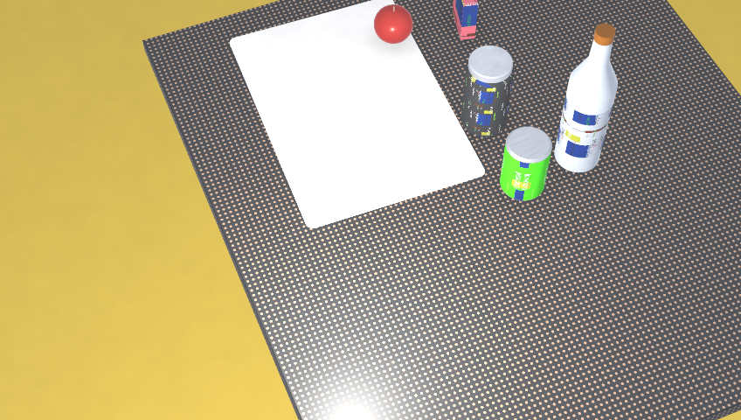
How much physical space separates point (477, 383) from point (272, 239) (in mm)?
409

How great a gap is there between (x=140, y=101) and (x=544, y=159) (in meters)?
1.340

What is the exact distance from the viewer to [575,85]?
6.148 ft

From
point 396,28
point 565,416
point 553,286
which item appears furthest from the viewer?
point 396,28

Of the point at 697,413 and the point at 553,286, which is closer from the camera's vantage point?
the point at 697,413

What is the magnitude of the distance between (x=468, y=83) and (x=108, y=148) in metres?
1.175

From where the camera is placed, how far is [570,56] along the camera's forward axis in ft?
7.116

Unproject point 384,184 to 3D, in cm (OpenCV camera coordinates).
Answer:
(2.3, -4.3, 200.4)

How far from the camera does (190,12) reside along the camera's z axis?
3.106 metres

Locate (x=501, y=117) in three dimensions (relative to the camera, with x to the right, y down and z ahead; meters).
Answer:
(0.220, -0.155, 2.027)

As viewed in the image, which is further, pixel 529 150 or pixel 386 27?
pixel 386 27

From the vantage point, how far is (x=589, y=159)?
1.994 meters

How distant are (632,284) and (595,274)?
59mm

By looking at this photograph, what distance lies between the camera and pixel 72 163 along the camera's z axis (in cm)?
282.6

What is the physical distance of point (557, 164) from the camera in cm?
202.9

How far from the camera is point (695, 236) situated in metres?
1.945

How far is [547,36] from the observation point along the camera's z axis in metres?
2.197
